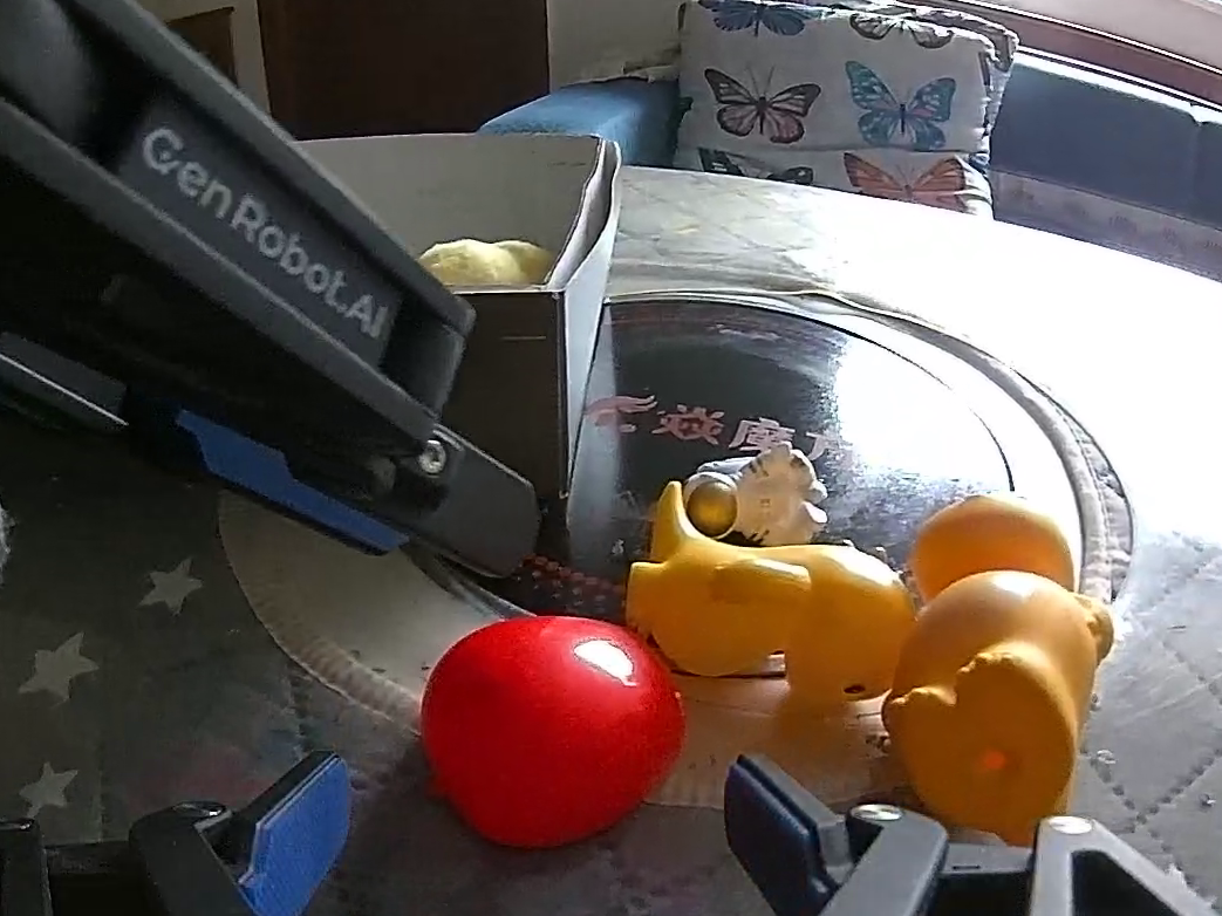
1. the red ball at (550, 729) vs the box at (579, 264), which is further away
the box
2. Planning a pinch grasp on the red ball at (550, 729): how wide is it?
5.6 centimetres
